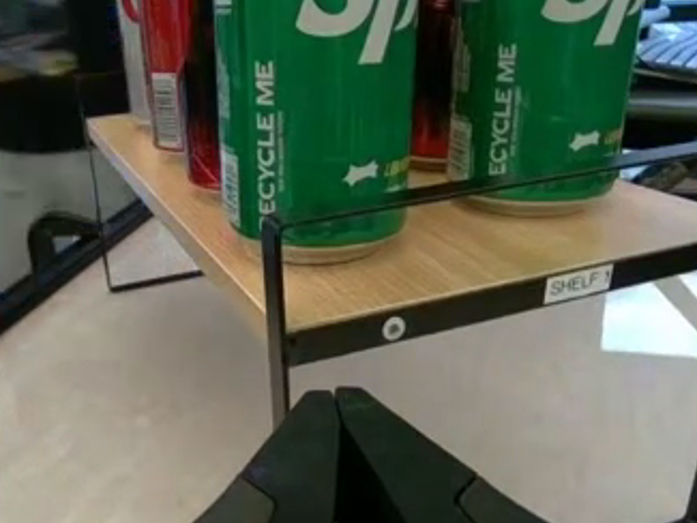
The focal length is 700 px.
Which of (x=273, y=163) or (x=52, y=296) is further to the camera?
(x=52, y=296)

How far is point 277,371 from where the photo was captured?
0.197 m

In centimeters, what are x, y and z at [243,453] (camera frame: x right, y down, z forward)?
(-5.8, 10.6, 37.2)

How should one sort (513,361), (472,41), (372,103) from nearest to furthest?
(372,103) < (472,41) < (513,361)

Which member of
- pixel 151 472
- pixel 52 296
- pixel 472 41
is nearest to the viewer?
pixel 472 41

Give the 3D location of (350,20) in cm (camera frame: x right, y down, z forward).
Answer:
(0.0, -6.8, 20.3)

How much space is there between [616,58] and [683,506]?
21.3 cm

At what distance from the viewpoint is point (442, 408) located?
417mm

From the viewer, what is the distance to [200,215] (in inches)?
11.33

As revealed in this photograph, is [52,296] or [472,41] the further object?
[52,296]

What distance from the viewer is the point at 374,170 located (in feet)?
0.726

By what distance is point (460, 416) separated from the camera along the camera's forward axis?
40.8 centimetres

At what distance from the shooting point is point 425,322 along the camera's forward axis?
213 millimetres

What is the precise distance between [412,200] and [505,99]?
7.7 cm

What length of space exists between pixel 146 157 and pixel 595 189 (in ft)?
0.767

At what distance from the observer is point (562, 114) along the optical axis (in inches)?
10.39

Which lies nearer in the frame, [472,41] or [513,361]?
[472,41]

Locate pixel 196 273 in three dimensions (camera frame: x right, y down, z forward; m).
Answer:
(-0.137, 0.011, 0.607)

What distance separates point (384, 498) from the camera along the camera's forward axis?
7.1cm

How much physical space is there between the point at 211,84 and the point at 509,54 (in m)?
0.116

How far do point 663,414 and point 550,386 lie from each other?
0.062 m

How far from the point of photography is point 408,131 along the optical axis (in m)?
0.234

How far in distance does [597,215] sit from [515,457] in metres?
0.155
